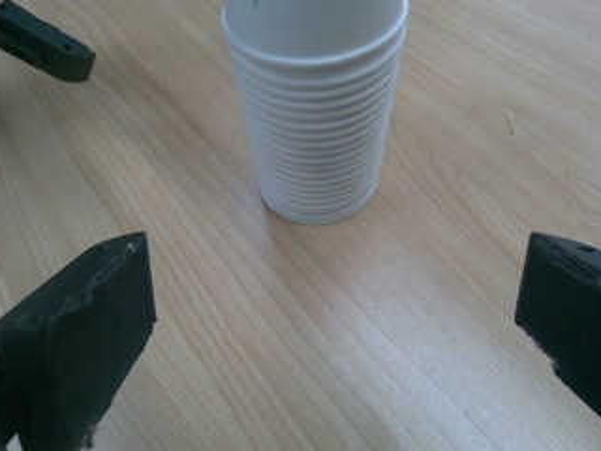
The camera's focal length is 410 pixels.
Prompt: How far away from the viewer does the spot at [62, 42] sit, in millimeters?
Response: 180 mm

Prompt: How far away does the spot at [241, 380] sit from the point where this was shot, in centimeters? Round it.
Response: 19 cm

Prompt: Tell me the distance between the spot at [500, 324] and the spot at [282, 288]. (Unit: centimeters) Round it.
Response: 11 cm

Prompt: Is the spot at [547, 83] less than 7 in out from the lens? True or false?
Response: False

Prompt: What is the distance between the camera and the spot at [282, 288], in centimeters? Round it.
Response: 21 cm

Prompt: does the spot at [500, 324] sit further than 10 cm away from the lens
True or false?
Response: True

